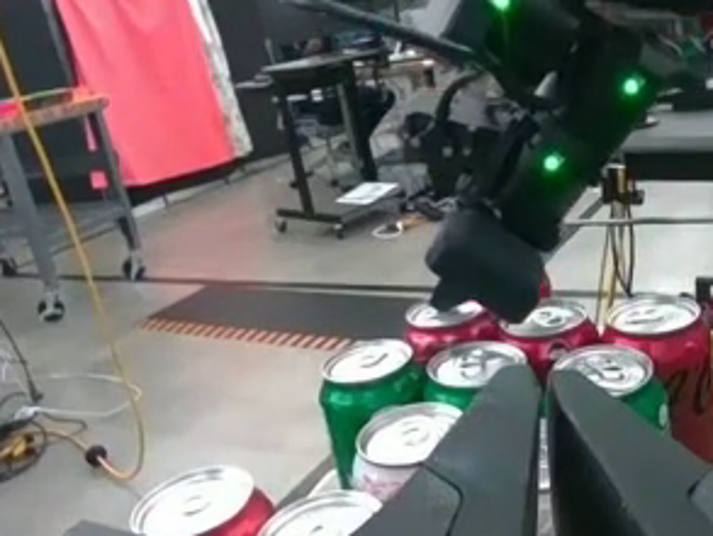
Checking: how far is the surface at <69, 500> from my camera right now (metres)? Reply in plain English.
In this image, the depth of the surface at <69, 500> is roughly 2.435 metres.

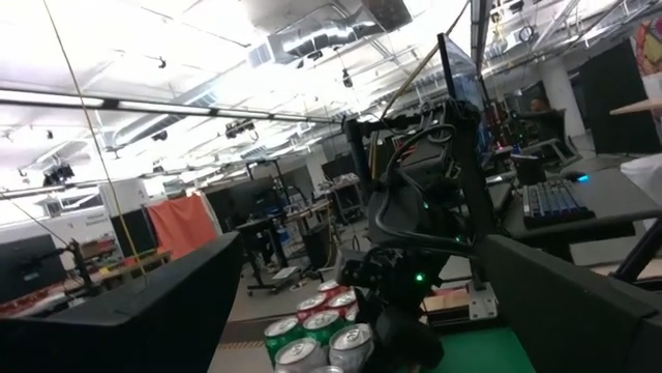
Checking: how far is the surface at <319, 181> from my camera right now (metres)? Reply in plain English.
In this image, the depth of the surface at <319, 181> is roughly 5.622 metres.

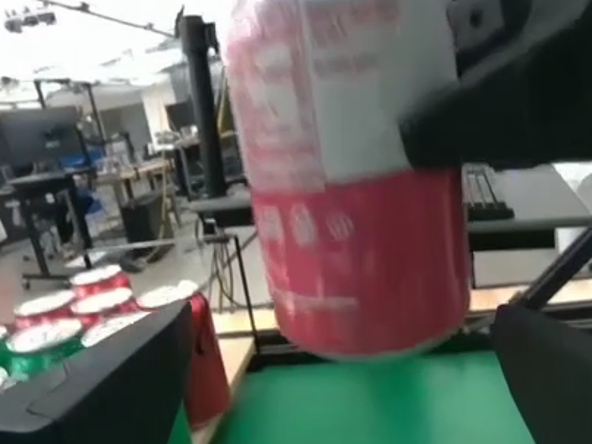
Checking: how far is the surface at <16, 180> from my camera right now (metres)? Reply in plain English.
In this image, the depth of the surface at <16, 180> is roughly 3.750 metres.

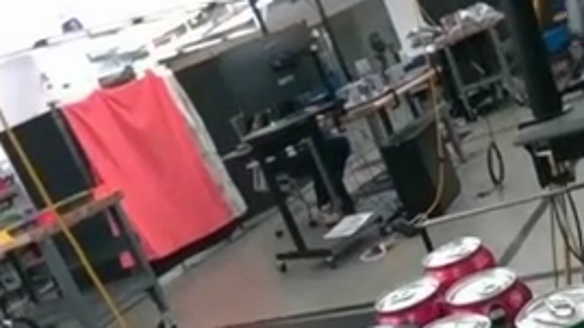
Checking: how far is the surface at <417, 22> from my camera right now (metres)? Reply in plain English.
In this image, the depth of the surface at <417, 22> is roughly 5.468 metres.

